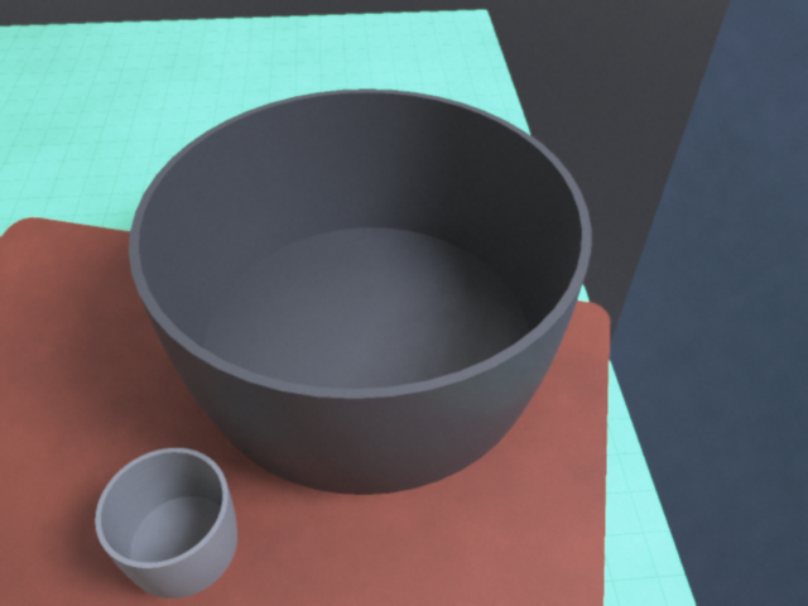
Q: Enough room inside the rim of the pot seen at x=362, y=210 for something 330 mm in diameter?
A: no
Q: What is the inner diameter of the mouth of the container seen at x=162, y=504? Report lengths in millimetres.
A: approximately 54 mm
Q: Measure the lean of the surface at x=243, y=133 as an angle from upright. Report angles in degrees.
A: approximately 1 deg
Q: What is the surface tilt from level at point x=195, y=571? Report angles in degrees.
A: approximately 88 deg
